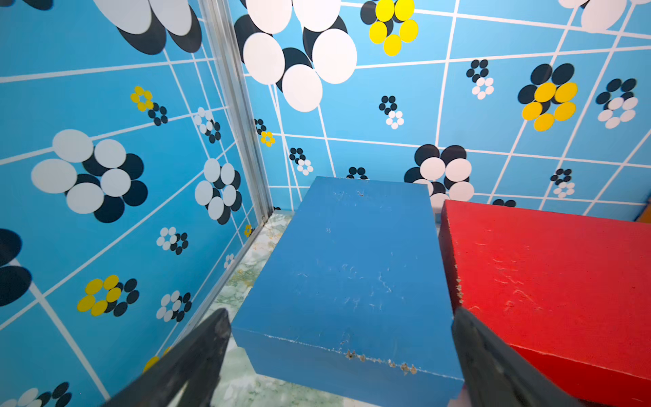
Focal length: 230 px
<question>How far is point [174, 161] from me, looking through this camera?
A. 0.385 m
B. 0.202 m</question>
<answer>A</answer>
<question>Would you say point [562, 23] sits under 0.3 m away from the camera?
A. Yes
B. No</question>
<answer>B</answer>
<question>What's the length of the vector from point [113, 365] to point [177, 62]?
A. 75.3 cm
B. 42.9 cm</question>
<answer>B</answer>
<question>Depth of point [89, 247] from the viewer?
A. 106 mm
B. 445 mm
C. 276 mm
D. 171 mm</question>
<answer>C</answer>
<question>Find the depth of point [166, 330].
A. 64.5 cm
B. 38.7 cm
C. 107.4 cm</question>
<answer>B</answer>
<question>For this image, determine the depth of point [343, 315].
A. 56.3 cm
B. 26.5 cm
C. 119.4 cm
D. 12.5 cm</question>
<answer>B</answer>
